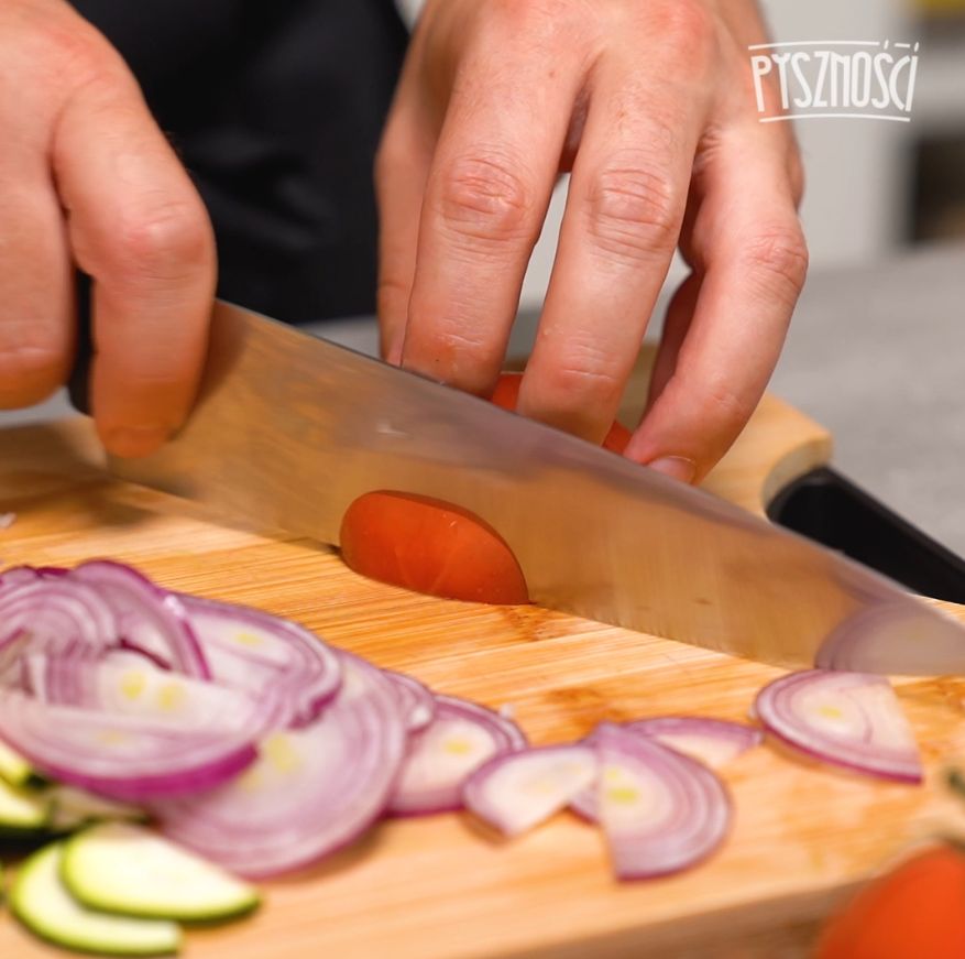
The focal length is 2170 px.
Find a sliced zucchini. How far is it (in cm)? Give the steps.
Location: (149, 878)
Opposite edges: (65, 856), (256, 904)
Apparent size = √((256 - 65)² + (904 - 856)²) = 197 px
True size ≈ 3.9 cm
Distance from the camera = focal length × true size / apparent size = 2170 × 3.9 / 197 = 43.0 cm
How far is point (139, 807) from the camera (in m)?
0.44
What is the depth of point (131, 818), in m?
0.44
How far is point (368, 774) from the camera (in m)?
0.45
